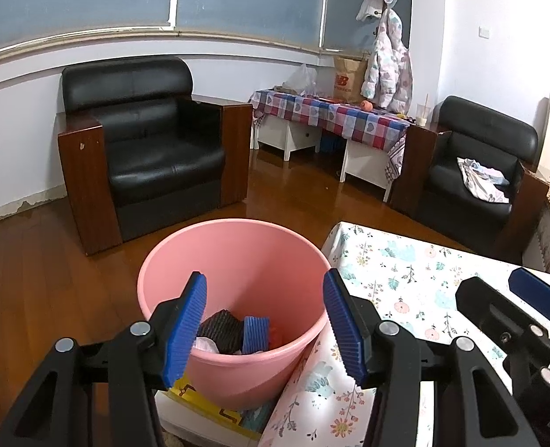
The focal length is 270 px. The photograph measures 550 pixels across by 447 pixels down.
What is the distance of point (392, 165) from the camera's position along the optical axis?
1.477 metres

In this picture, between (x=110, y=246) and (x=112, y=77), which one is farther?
(x=112, y=77)

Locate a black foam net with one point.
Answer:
[219, 330]

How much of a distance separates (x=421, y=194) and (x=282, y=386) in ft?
4.649

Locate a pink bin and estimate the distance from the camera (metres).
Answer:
(237, 268), 0.421 metres

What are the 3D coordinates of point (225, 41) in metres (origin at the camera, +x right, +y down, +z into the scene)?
(-0.347, -1.302, 1.615)

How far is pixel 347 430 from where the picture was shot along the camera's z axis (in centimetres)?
18.4

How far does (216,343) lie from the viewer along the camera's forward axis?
0.377 m

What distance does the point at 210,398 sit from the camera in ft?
1.082

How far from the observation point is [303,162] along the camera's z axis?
85.14 inches

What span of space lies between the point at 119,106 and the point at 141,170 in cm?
56.1

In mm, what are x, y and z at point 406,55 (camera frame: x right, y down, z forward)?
(977, -1191, 1524)

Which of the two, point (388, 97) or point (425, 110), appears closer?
point (425, 110)

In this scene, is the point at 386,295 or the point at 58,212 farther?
the point at 58,212

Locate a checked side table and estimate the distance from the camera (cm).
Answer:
[330,118], 169.9 cm

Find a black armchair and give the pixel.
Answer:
[149, 145]

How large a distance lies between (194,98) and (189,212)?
2.268ft

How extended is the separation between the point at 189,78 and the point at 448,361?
69.06 inches

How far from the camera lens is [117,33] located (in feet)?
3.519

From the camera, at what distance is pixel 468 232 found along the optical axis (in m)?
1.234

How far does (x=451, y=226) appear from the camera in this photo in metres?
1.309
